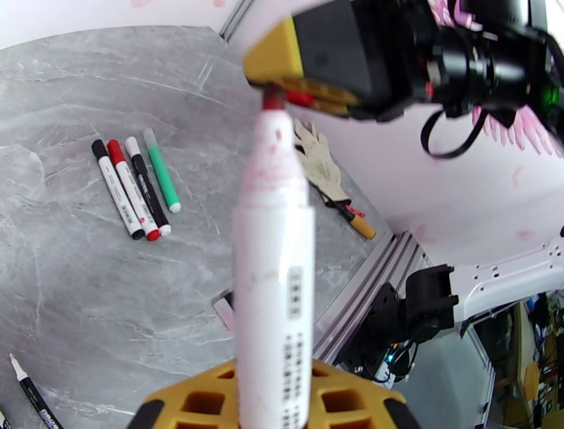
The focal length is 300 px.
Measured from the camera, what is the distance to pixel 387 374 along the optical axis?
0.385 meters

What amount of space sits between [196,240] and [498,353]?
10.611ft

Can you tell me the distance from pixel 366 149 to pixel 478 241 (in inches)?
13.64

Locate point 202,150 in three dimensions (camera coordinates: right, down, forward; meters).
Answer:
(-0.108, -0.107, 0.423)

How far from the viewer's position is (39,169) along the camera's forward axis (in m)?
0.260

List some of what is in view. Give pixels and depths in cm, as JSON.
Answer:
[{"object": "white pen", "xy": [273, 282], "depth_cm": 4.6}, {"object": "red cap", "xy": [302, 98], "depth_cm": 16.2}]

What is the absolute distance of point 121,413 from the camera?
19.8 cm

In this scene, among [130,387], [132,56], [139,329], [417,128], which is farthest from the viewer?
[417,128]

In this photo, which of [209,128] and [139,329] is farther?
[209,128]

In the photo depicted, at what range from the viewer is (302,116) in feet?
2.137

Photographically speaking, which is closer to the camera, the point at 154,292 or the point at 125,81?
the point at 154,292

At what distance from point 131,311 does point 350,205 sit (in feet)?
1.431

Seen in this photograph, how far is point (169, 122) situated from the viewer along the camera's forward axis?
414 millimetres

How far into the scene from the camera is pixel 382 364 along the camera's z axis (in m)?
0.389

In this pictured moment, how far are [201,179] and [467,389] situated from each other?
2.372 ft

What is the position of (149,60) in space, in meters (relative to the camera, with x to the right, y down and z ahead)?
(-0.242, -0.311, 0.464)

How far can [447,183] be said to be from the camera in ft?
1.846

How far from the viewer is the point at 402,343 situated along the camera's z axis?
1.362 feet
